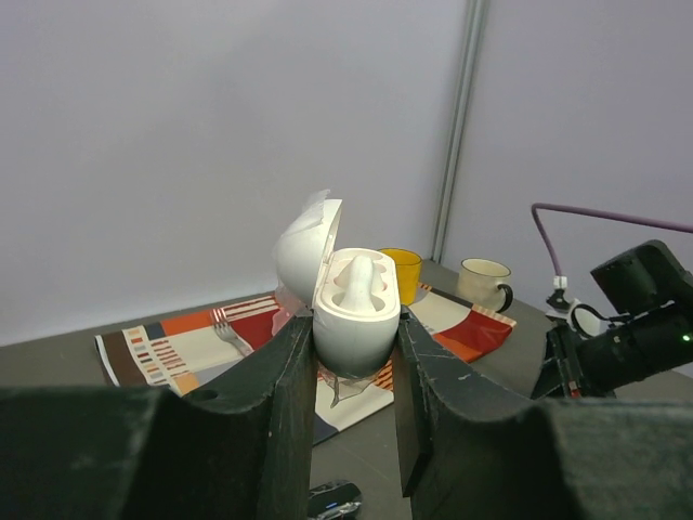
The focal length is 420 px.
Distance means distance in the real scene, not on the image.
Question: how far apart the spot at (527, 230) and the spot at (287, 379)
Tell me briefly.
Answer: 89.8 centimeters or so.

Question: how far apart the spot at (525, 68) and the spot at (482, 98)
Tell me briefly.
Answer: 10.9 centimeters or so.

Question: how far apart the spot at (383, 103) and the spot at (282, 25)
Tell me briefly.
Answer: 25.8 centimeters or so.

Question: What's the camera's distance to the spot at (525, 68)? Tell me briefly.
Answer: I'd estimate 84.8 centimeters.

